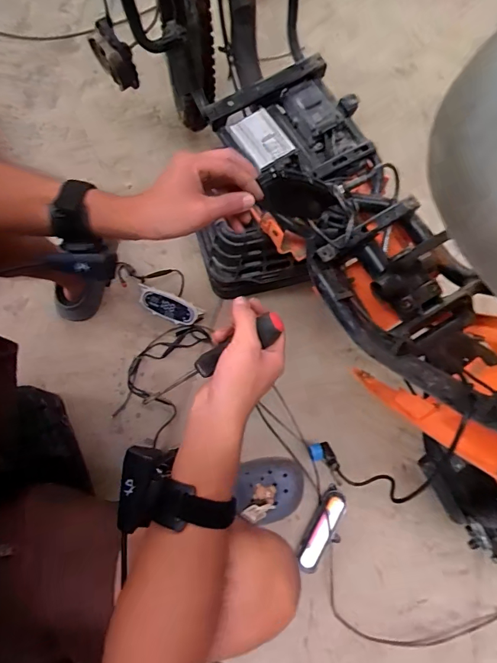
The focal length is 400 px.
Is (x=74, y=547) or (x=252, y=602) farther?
(x=74, y=547)

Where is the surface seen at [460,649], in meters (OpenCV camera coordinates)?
(0.387, 0.581, 0.739)

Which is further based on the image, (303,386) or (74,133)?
(74,133)

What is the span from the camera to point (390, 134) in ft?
3.364

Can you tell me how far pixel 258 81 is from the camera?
66.4 centimetres

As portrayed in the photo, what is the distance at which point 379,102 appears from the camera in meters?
1.040

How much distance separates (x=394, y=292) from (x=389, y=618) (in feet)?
1.997

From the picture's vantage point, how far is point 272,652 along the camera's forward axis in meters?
0.738

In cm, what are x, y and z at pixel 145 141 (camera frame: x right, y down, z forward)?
(-25.6, -46.9, 99.9)

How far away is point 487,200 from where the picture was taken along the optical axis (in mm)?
256

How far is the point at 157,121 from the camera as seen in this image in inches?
38.68

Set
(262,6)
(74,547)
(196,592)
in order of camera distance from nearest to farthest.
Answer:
1. (196,592)
2. (74,547)
3. (262,6)

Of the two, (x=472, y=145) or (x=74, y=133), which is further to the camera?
(x=74, y=133)

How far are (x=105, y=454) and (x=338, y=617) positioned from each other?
0.537 meters

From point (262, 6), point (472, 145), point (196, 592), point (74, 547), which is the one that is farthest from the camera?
point (262, 6)

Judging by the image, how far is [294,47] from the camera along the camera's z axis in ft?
2.391

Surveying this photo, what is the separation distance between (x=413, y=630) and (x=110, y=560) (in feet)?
2.083

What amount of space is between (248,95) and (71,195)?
1.364 ft

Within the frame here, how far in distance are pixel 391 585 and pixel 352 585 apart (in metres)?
0.074

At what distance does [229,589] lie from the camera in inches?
13.39

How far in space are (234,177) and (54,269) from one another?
0.212 meters

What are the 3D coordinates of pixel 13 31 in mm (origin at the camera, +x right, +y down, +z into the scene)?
(-578, -738, 992)

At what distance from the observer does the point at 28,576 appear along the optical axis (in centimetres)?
41.3
